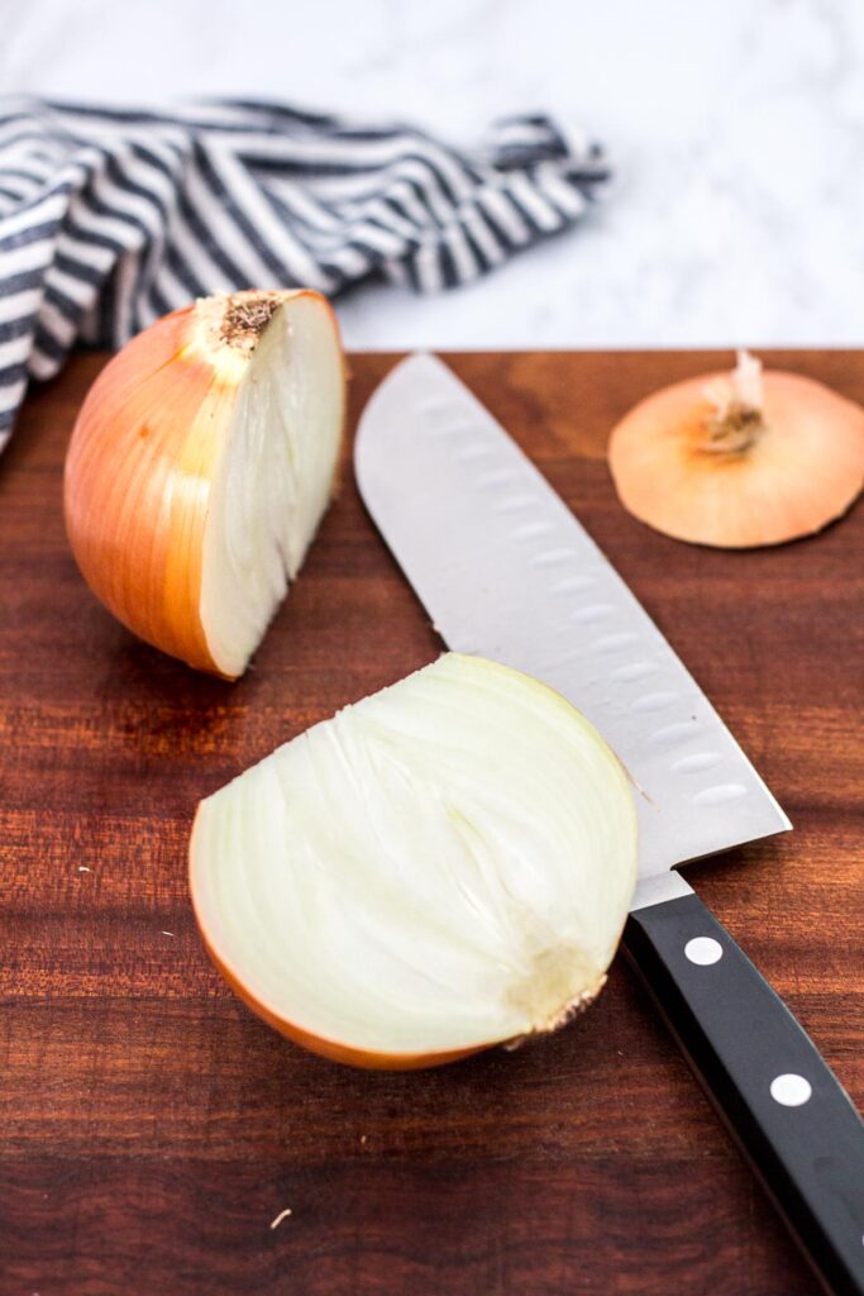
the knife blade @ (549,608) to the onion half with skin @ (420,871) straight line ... 10.0 cm
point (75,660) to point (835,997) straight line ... 19.6 cm
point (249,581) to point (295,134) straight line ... 20.6 cm
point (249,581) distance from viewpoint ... 47.4 cm
